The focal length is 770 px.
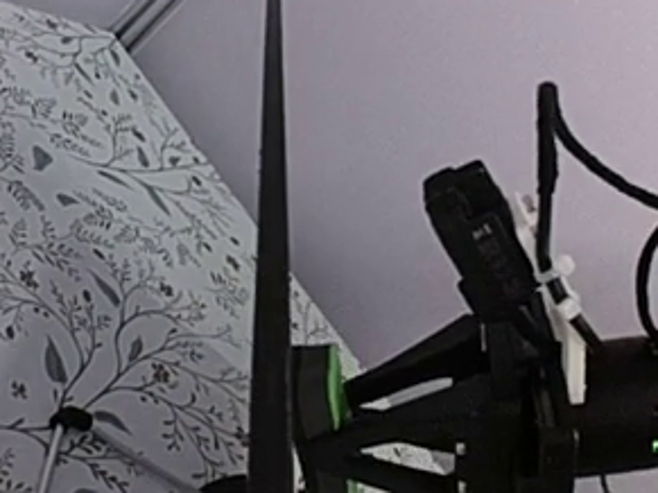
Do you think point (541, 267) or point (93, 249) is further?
point (93, 249)

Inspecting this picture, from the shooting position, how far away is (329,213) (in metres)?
0.819

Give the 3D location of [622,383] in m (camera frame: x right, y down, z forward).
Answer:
(0.112, 0.054, 0.278)

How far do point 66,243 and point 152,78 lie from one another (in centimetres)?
43.0

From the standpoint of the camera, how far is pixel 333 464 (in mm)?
299

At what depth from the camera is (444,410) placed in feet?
0.917

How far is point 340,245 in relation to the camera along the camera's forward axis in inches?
32.20

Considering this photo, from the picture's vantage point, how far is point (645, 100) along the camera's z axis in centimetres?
70.7

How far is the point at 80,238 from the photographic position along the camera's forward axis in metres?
0.509

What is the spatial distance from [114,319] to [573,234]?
1.516 feet

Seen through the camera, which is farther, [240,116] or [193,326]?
[240,116]

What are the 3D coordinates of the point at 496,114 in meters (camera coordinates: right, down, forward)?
(0.169, -0.130, 0.754)

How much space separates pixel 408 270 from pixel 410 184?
89 mm

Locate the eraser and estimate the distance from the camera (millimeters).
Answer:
[322, 396], 293 millimeters

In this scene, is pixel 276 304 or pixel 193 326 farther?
pixel 193 326

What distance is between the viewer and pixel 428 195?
258 mm

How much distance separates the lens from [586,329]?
287mm

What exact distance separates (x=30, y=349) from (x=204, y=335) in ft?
0.578
